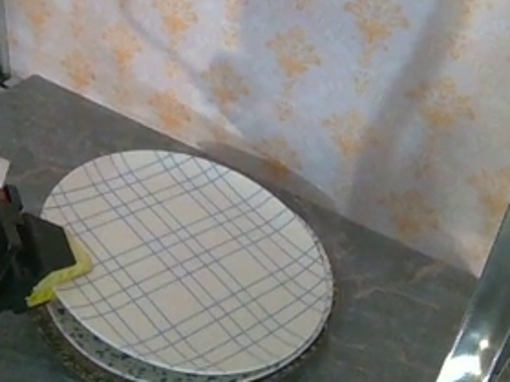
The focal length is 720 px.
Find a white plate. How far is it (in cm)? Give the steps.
Pixel: (207, 280)
Endpoints: (50, 197), (318, 331)
Size in pixels = √((318 − 50)² + (331 − 197)²) = 300 px
True size ≈ 27.4 cm
Distance = focal length × true size ÷ size in pixels = 720 × 27.4 ÷ 300 = 65.8 cm
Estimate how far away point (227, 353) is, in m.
0.56
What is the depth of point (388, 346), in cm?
59.7
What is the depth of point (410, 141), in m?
0.65
